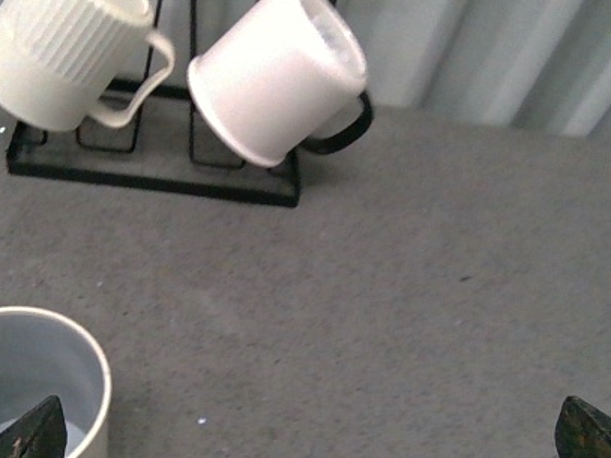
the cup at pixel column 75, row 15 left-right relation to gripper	Left
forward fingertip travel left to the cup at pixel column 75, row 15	12 inches
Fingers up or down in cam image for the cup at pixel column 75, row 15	Up
